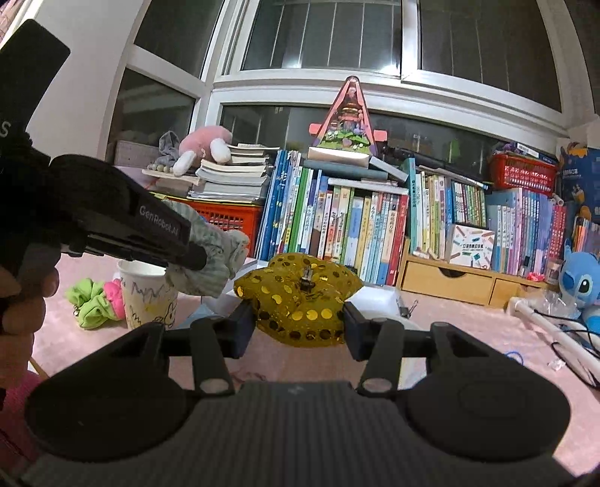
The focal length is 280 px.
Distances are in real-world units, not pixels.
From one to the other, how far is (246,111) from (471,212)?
0.860 m

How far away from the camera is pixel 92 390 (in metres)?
0.044

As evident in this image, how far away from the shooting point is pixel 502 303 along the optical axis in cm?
55.4

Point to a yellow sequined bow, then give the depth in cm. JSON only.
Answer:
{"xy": [300, 296], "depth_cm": 14.2}

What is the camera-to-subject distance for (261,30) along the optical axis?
950 mm

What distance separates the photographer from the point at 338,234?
707 mm

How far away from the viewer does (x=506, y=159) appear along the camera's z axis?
1.911ft

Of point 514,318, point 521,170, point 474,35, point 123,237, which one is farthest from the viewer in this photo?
point 474,35

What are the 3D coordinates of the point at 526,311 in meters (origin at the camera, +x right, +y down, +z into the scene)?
(0.505, 0.163, 0.445)

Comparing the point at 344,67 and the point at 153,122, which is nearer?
the point at 153,122

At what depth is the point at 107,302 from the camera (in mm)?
258

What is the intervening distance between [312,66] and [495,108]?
68.7 centimetres

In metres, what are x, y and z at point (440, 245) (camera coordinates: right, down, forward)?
(0.376, 0.019, 0.663)

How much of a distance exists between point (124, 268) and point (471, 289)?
697 millimetres

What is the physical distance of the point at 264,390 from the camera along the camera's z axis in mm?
54

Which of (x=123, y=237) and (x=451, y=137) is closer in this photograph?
(x=123, y=237)

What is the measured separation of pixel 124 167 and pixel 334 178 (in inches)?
23.21

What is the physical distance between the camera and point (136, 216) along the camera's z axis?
0.092 meters
